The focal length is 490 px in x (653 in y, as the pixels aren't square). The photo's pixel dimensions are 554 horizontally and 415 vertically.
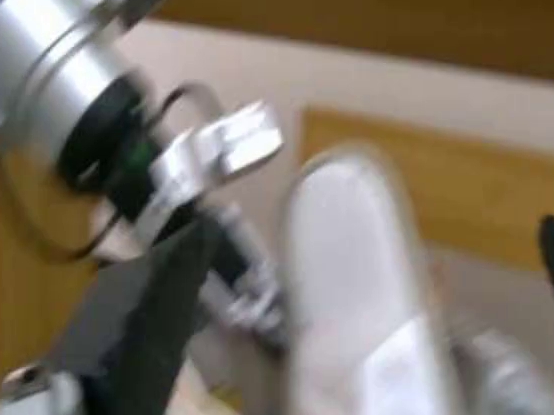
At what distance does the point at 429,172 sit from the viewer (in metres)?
0.496

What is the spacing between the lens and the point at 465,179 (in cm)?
48.0

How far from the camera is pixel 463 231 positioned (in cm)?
48.3

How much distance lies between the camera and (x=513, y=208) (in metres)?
0.462

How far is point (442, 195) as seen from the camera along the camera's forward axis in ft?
1.610

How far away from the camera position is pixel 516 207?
46.1 cm

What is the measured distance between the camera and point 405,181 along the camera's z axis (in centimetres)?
50.7
